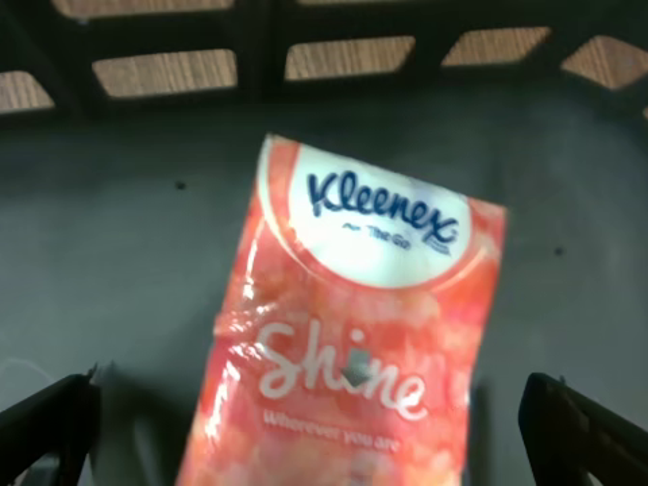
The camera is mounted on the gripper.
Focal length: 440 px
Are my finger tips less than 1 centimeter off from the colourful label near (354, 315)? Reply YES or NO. NO
